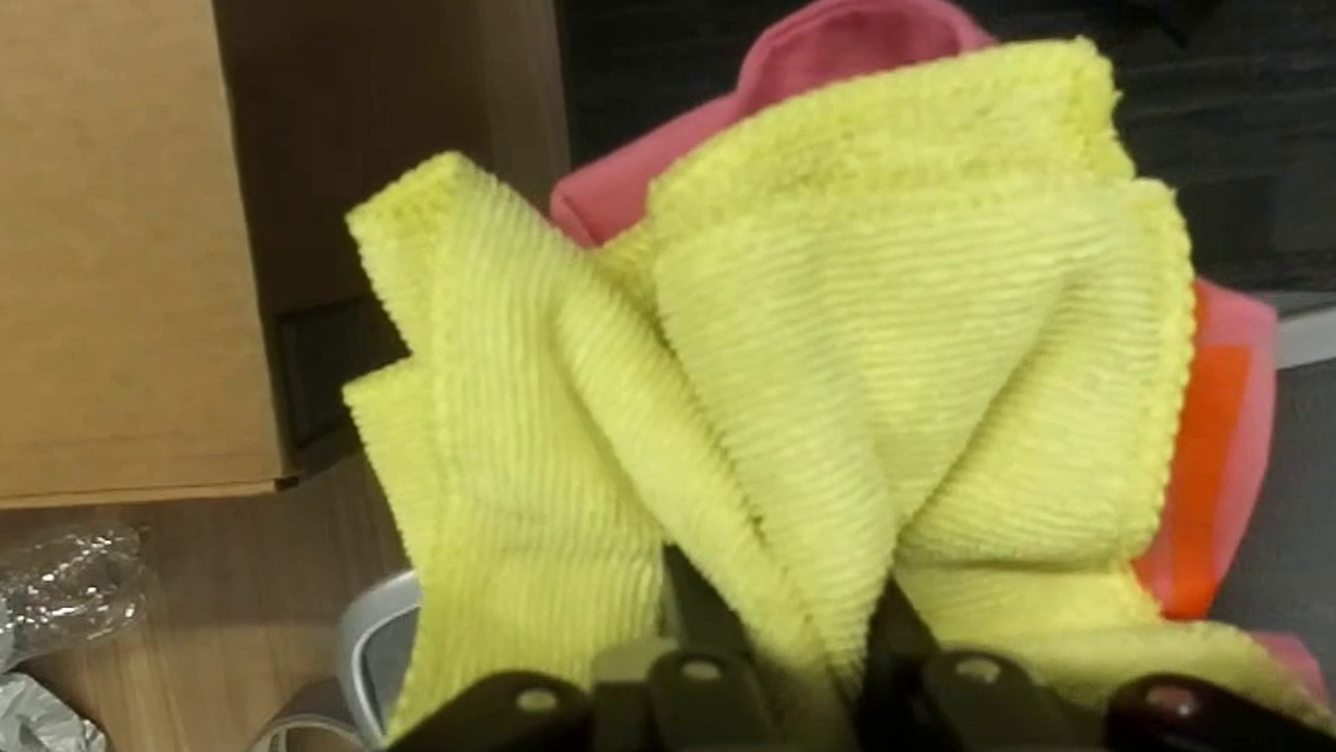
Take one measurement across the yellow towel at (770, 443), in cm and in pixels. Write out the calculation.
True size ≈ 10.5 cm
Opposite edges: (391, 501), (1185, 381)
Size in pixels = √((1185 - 391)² + (501 - 381)²) = 803 px
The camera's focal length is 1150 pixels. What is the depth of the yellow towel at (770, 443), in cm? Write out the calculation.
Distance from the camera = focal length × true size / size in pixels = 1150 × 10.5 / 803 = 15.0 cm
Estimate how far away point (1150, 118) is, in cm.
113.4
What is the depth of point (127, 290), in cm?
31.2
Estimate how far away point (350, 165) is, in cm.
37.0
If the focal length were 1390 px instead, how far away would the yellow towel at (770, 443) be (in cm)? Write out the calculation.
Distance from the camera = focal length × true size / size in pixels = 1390 × 10.5 / 803 = 18.2 cm
